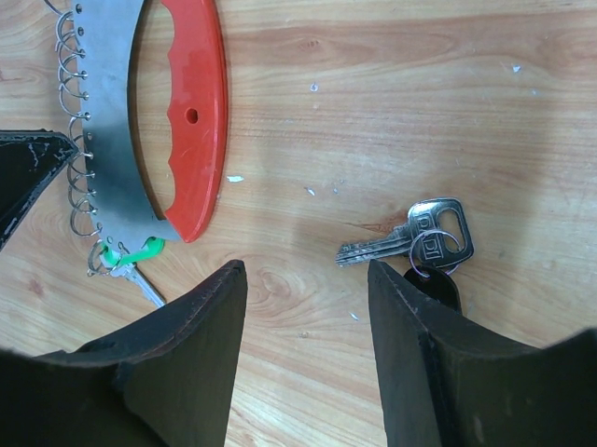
Input: Would the NumPy slice img[:, :img.shape[1] // 2] include the part of the curved silver plate near (106, 19)?
Output: yes
Input: For a loop over y counting down from height-1 in top-left-origin pixel coordinates, which is reached first, the black-tagged key near (438, 286) or the red grip?
Output: the black-tagged key
Input: Scanning the picture left to right like English text, which would you reach first, the black-tagged key near (438, 286) or the red grip?
Output: the red grip
Input: If this photo were placed immediately to the right of another photo, would the red grip be closer to the join than to this photo's outer edge?
Output: yes
Input: Printing this photo line by line beginning at the top, would the black-tagged key near (438, 286) start printing later than the red grip?
Output: yes
